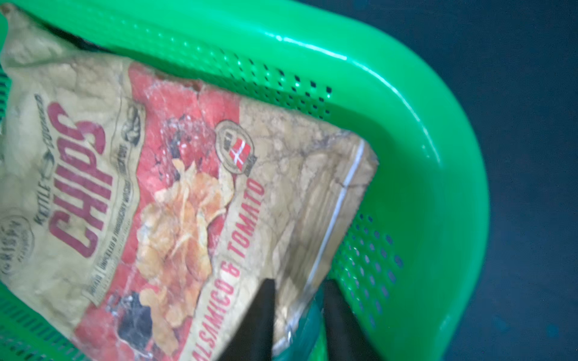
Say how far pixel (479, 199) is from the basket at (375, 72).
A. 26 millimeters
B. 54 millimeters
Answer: B.
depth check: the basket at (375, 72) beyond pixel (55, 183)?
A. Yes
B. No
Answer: B.
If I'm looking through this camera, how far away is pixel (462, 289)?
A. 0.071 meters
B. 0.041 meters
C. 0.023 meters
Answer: A.
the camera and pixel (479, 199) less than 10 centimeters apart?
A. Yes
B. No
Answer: A.
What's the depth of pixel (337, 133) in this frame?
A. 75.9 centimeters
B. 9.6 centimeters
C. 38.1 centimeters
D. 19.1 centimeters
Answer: B.
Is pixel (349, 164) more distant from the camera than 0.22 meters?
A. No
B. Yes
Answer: A.
